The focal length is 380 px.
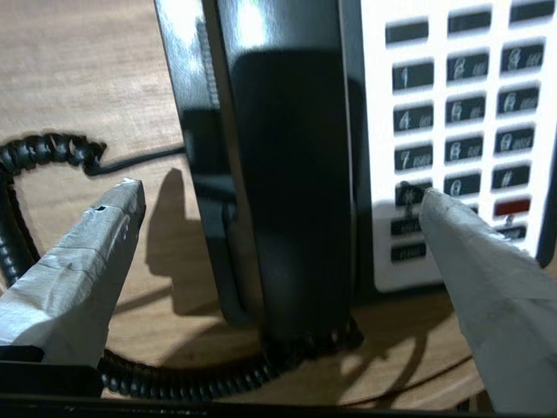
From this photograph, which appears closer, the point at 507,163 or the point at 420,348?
the point at 507,163

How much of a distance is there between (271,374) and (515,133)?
0.162 meters

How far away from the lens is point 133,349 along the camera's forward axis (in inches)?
8.20

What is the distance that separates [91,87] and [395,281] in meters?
0.170

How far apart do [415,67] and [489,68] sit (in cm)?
2.7

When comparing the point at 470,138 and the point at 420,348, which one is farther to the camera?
the point at 420,348

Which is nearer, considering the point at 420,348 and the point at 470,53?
the point at 470,53

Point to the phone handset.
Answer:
(293, 185)

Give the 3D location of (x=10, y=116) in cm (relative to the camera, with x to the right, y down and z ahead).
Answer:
(-13.2, -4.6, 17.4)

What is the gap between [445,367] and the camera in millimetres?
227

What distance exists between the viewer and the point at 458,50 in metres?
0.135

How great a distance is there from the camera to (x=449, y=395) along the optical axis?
8.97 inches

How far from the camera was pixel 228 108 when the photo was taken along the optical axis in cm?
11.2

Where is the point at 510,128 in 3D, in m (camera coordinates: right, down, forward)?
(0.086, -0.030, 0.147)

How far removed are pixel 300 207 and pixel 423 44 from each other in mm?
71

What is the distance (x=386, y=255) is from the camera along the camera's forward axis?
16.2 centimetres

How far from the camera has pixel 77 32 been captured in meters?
0.171

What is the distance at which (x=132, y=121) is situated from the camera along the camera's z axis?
182mm
